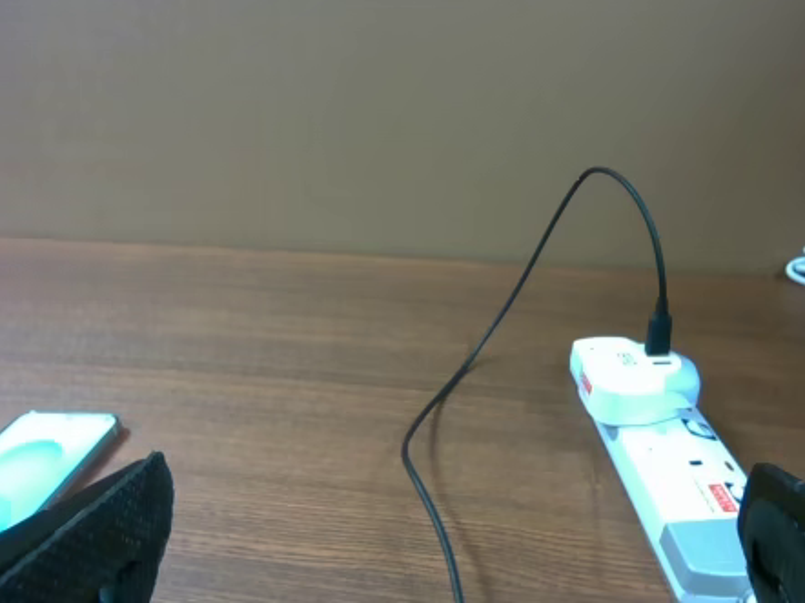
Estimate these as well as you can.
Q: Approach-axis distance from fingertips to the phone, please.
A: Something like 0.193 m.
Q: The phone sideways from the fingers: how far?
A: I'd say 0.254 m to the left.
